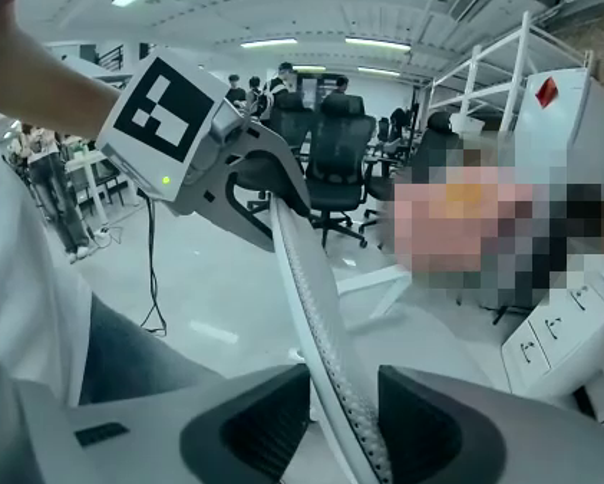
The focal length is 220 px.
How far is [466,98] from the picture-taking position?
162.2 cm

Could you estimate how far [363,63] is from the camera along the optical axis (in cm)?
403.7

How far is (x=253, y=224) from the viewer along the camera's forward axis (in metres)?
0.210

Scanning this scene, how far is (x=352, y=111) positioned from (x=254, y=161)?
5.501 feet

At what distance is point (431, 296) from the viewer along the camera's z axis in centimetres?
124.8

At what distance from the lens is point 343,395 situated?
8.6 centimetres

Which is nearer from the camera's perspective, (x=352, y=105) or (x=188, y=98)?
(x=188, y=98)

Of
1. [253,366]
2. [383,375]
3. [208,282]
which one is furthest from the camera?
[208,282]

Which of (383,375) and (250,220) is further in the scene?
(250,220)

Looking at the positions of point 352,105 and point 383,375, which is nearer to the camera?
point 383,375

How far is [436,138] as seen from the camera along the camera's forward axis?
1.563 metres

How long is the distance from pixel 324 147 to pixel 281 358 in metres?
1.553

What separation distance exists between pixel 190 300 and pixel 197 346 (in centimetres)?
35.2

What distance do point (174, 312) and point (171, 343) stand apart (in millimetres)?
224

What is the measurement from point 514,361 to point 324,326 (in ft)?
4.384

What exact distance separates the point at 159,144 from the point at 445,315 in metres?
1.476

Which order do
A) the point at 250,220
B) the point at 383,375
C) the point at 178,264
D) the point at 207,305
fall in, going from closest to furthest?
the point at 383,375, the point at 250,220, the point at 207,305, the point at 178,264

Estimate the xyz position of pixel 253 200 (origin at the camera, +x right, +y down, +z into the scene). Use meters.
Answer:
(-0.561, -0.476, 2.507)

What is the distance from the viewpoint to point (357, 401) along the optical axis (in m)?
0.082

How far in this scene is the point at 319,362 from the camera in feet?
0.327

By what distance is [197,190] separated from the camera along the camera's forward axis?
18.9cm

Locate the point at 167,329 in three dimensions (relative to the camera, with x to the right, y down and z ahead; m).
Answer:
(-0.787, 0.476, 1.123)

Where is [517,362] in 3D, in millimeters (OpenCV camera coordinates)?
(1070, 609, 662)
